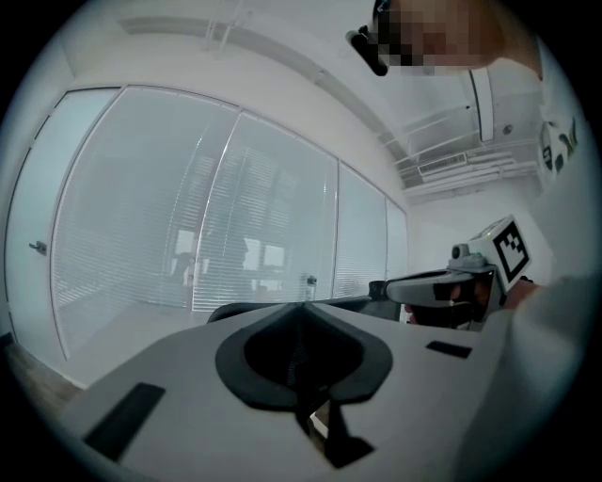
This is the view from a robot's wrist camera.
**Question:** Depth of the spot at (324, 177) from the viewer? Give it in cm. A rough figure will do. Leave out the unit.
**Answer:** 124

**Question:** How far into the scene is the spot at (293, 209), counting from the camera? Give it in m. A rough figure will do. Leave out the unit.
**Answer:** 1.04

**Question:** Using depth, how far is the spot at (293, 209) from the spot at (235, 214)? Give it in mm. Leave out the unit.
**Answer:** 419

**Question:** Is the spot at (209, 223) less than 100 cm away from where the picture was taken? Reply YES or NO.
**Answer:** YES

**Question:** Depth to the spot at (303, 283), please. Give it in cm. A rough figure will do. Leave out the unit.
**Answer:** 104

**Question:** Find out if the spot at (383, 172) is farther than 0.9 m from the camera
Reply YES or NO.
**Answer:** YES

